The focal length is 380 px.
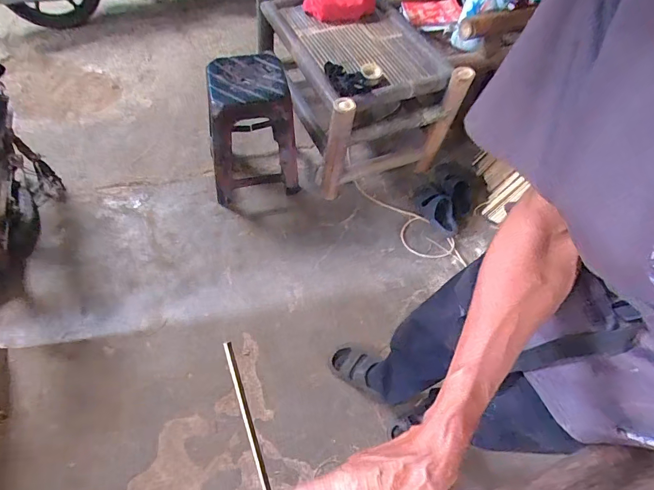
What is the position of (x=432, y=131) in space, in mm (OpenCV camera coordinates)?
(380, -417, 1462)

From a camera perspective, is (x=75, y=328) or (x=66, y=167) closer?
(x=75, y=328)

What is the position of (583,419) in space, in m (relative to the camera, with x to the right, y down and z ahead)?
(0.292, 0.201, 0.476)

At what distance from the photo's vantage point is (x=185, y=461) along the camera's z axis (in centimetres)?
104.3

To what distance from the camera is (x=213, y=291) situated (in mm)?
1314

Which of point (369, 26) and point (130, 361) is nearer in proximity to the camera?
point (130, 361)

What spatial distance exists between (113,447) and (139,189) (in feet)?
3.072

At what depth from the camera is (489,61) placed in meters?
1.509

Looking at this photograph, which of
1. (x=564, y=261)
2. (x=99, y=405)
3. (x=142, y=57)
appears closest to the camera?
(x=564, y=261)

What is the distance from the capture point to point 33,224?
1341mm

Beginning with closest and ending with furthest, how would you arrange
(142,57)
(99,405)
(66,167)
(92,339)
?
(99,405) → (92,339) → (66,167) → (142,57)

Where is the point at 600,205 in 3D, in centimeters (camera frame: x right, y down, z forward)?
(16.8, -2.5, 25.9)

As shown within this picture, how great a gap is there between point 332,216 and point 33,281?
1093 mm

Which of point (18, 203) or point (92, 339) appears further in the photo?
point (18, 203)

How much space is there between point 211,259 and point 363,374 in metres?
0.668

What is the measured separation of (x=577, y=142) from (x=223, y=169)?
1.312m

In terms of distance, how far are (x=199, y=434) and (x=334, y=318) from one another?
0.549m

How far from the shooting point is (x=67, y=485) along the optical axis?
95.4 centimetres

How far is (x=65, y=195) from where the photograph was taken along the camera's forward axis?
1467mm

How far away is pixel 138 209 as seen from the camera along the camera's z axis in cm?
143.3

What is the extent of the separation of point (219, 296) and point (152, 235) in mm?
366

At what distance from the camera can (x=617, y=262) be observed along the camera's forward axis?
0.923ft

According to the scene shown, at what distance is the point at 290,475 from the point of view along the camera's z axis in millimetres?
1052
